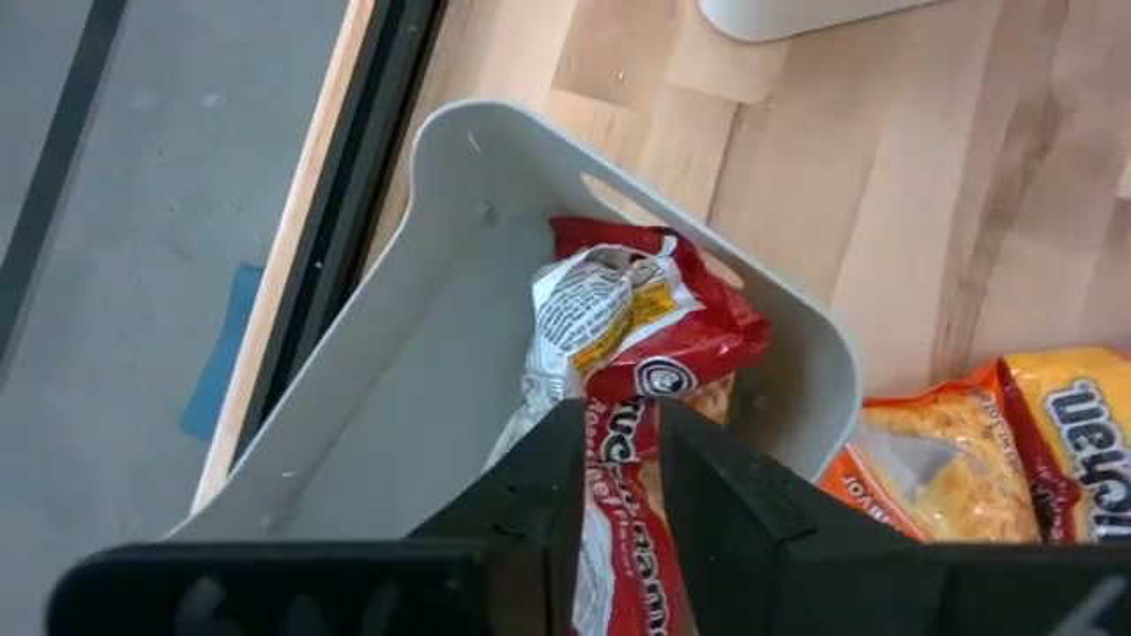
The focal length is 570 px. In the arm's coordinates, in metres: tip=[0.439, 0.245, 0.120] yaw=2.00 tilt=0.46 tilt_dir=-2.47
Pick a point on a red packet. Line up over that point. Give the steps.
Red packet: at (645, 354)
Spot straight below the gripper: (627, 412)
Offset right in the image ≈ 0.005 m
Offset up in the image ≈ 0.014 m
Image right, in the arm's axes = (cos(yaw), sin(yaw)) = (cos(2.00), sin(2.00)) = (-0.416, 0.909)
Image up, in the arm's axes = (-sin(yaw), cos(yaw)) = (-0.909, -0.416)
Move = offset right × image right + offset up × image up = 0.005 × (-0.416, 0.909) + 0.014 × (-0.909, -0.416) = (-0.015, -0.001) m
New position = tip + move = (0.439, 0.245) + (-0.015, -0.001) = (0.424, 0.244) m
Distance to move = √((-0.015)² + (-0.001)²) = 0.015 m
Lined up to begin with (within 0.02 m)? 0.015 < 0.02, so yes
